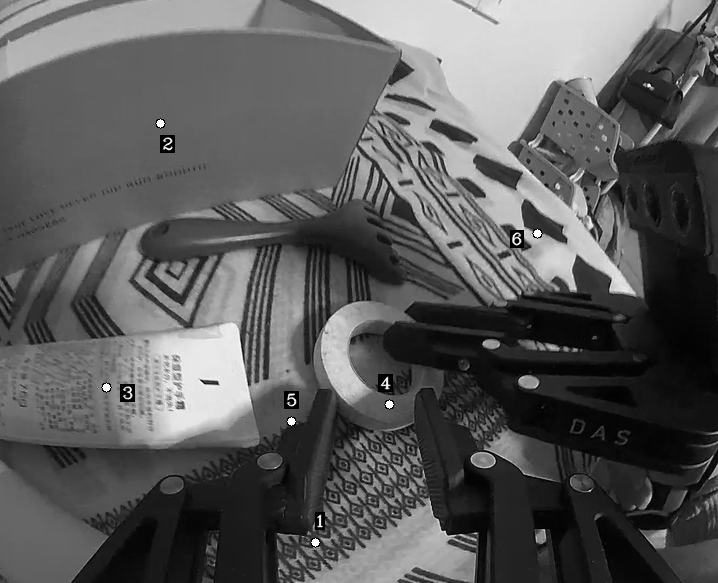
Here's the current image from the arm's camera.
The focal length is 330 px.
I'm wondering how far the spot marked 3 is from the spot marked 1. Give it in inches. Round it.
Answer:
4 inches
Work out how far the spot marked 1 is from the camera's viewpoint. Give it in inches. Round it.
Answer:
4 inches
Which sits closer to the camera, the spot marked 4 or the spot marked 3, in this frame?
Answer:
the spot marked 3
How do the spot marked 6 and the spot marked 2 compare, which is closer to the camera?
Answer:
the spot marked 2
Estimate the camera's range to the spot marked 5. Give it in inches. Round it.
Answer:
5 inches
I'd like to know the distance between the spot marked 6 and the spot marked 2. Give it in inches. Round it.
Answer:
12 inches
